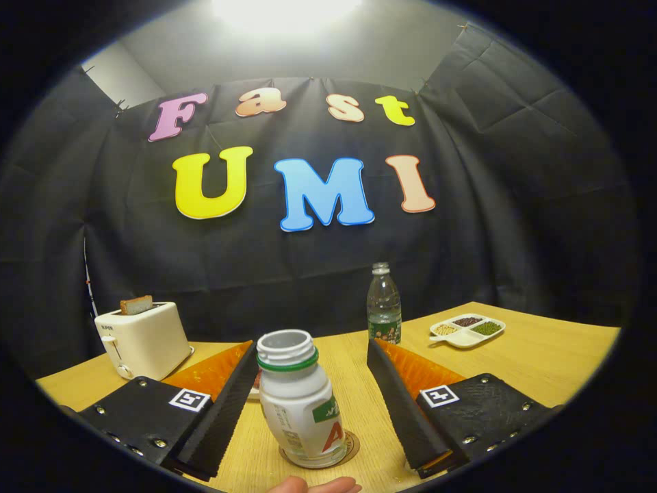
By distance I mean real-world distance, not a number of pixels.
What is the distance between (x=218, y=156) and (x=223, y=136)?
4.53 inches

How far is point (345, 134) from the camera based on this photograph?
2.671 ft

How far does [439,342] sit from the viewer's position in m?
0.368

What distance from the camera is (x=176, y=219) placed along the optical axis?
60.6 centimetres

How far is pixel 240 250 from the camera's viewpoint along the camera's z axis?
2.137ft

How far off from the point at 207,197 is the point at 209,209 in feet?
0.177

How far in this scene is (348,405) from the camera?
21.5cm

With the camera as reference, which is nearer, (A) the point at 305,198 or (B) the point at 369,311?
(B) the point at 369,311

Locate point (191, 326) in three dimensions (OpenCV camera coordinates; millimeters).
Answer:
(-427, 285, 570)

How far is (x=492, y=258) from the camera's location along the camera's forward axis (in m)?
0.797

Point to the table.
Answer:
[541, 359]

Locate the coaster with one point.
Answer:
[352, 448]

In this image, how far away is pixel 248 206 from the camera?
0.680 m

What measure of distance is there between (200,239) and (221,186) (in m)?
0.216

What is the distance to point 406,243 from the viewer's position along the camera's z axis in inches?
31.35

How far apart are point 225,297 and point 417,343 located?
0.548 meters

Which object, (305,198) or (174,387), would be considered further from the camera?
(305,198)

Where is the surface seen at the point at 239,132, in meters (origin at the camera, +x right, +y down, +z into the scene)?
(-0.337, -0.514, 0.718)

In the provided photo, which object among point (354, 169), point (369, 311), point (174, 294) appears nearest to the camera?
point (369, 311)
